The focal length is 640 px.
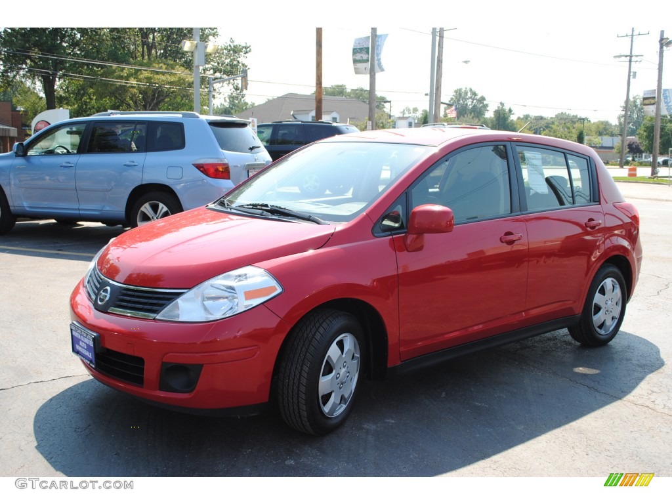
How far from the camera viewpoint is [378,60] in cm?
3056

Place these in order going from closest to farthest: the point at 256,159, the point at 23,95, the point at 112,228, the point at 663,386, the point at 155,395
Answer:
the point at 155,395 < the point at 663,386 < the point at 256,159 < the point at 112,228 < the point at 23,95

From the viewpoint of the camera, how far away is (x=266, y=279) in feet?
10.7

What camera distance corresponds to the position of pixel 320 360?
3.36 meters

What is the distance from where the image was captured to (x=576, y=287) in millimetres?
4949

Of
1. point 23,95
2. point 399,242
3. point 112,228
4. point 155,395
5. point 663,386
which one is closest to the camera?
point 155,395

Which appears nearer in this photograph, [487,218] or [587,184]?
[487,218]

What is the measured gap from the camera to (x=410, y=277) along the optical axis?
3.82 m

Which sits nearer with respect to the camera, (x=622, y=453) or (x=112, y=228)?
(x=622, y=453)

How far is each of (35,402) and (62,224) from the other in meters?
8.00

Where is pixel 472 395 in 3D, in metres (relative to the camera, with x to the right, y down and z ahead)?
(0.91, 0.96, 4.29)

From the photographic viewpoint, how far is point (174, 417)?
379cm

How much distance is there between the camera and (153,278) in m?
3.31

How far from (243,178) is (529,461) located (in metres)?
6.44

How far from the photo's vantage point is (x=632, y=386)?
4.58 metres

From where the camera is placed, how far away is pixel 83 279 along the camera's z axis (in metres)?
3.99

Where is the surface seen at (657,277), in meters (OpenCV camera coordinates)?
(4.13, 0.32, 8.23)

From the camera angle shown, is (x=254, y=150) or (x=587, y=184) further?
(x=254, y=150)

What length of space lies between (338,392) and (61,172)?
23.4 ft

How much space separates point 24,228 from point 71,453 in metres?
8.61

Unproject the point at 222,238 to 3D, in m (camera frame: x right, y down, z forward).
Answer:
(-0.64, -0.08, 3.63)

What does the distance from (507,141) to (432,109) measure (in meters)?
25.3

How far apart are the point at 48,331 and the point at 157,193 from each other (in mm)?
3906
